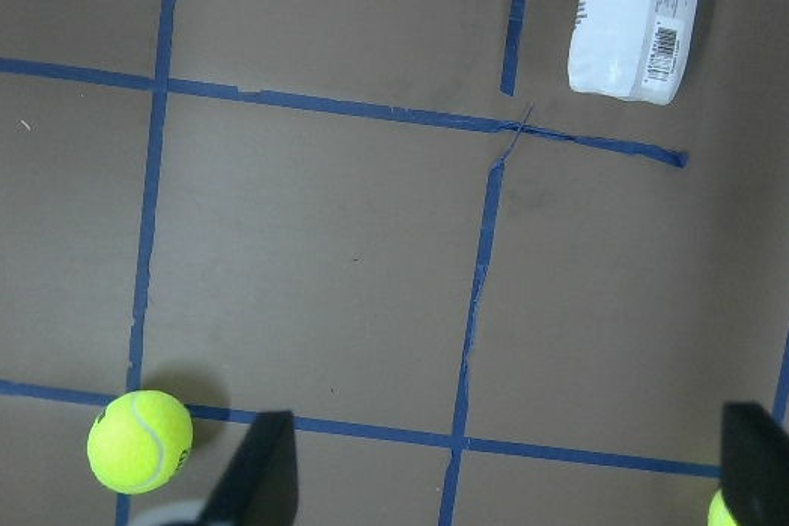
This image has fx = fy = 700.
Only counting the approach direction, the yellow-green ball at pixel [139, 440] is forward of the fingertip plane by 29cm.
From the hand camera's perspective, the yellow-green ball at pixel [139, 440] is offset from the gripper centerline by 15cm down.
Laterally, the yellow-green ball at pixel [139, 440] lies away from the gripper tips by 22cm left.
